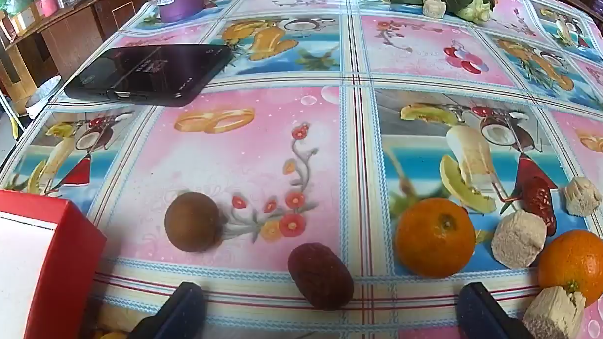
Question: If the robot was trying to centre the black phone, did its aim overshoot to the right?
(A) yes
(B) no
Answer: (A)

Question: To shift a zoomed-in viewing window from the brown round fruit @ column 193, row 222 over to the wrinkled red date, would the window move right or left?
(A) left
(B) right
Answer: (B)

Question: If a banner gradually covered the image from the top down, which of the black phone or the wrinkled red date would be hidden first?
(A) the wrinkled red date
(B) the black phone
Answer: (B)

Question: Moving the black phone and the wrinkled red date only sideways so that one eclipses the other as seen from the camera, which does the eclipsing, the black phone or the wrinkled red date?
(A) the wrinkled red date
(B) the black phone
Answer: (A)

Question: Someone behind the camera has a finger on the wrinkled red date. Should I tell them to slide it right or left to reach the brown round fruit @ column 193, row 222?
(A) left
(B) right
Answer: (A)

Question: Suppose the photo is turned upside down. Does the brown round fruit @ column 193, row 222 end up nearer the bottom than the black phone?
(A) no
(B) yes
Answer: (A)

